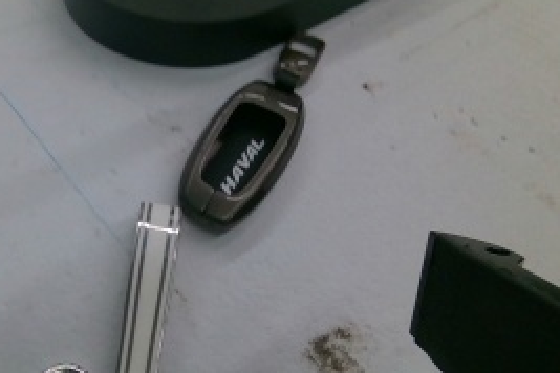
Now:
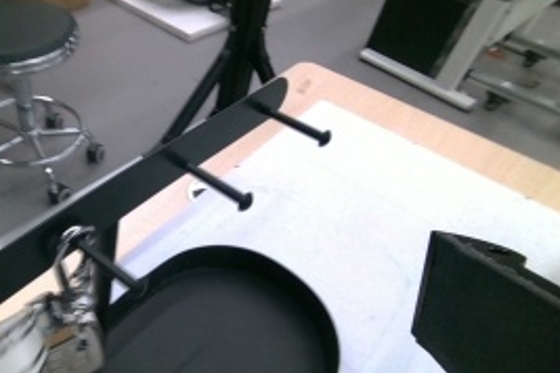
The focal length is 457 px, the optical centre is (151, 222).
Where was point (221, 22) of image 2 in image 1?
out of view
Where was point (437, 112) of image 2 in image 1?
out of view
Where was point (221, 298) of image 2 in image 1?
out of view
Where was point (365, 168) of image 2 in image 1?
out of view
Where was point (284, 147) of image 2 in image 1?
out of view
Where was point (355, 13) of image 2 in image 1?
out of view
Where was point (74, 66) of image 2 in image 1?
out of view
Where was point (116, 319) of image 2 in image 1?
out of view
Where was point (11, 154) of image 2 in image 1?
out of view
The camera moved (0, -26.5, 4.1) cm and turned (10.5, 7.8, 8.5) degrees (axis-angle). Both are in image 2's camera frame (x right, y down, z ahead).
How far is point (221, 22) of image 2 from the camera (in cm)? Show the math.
Same point in image 1: out of view, so can't triangulate
Depth: about 208.4 cm
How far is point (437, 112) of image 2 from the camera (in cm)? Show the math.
Same point in image 1: out of view, so can't triangulate
Depth: about 175.8 cm
